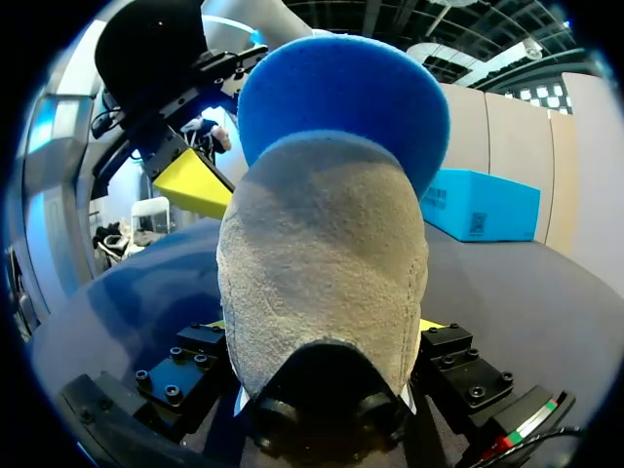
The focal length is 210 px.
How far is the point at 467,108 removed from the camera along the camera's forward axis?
4.234 feet

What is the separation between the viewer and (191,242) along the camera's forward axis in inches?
13.26

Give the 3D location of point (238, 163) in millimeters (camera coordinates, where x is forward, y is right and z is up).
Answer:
(1825, -873, 767)

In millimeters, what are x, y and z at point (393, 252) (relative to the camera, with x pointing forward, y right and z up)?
(57, 20, -4)

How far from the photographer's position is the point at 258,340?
52mm

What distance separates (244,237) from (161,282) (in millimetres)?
236

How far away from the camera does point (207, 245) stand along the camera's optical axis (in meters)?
0.33

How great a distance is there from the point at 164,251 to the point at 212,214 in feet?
1.12

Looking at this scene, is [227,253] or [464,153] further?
[464,153]

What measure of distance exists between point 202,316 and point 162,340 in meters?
0.05

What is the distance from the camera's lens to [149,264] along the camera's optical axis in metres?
0.23

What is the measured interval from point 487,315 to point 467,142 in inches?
77.92

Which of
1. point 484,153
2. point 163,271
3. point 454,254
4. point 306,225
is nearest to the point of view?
point 306,225

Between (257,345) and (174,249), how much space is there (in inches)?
14.07

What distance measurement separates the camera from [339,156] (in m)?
0.06

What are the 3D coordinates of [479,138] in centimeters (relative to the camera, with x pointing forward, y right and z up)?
(135.2, 144.4, 95.0)

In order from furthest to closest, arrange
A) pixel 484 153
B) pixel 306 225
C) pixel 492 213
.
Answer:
pixel 484 153
pixel 492 213
pixel 306 225

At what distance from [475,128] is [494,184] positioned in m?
1.75

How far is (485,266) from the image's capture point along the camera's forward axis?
0.779 ft

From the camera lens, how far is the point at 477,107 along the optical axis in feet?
4.08

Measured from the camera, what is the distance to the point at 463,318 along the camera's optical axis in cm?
14.6

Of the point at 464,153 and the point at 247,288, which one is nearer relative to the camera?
the point at 247,288

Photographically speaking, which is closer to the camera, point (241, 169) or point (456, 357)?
point (456, 357)
